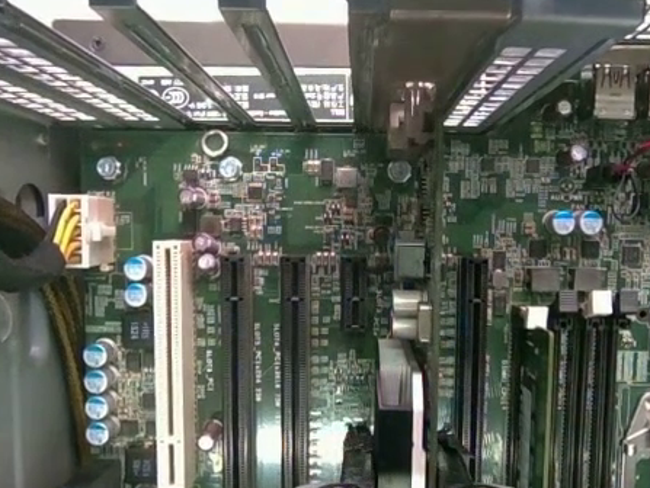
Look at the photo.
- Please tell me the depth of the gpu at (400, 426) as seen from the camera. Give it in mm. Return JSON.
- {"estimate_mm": 126}
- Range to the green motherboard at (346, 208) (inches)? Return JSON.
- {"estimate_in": 8}
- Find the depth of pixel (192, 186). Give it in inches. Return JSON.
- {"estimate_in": 8}
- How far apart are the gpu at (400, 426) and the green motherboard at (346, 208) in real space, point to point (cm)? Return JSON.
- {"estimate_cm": 9}
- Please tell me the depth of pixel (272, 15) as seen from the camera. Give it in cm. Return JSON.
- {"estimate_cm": 10}
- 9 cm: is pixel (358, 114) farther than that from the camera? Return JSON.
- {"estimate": true}
